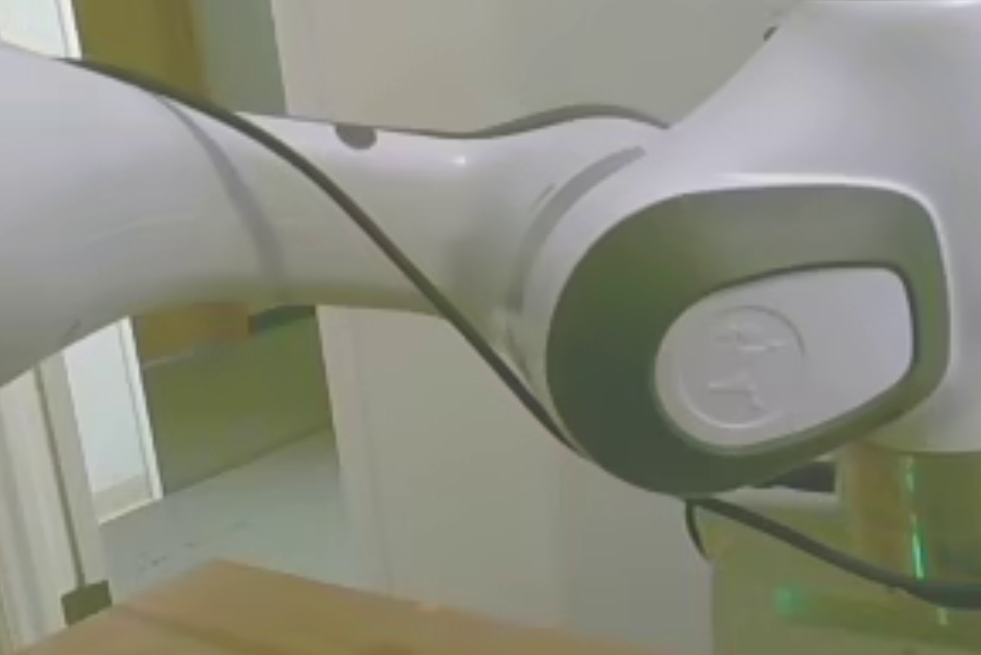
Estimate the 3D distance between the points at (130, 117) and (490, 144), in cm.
12.9
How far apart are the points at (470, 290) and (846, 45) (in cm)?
15.1
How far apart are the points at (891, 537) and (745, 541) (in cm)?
7.1
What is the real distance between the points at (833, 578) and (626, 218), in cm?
17.7
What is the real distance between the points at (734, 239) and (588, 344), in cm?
4.6
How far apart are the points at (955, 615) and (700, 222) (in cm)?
18.3
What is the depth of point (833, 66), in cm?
35.2
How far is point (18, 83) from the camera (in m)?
0.34
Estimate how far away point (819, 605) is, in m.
0.47
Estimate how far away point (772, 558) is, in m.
0.47
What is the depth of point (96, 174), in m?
0.36
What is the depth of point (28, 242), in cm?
33.6
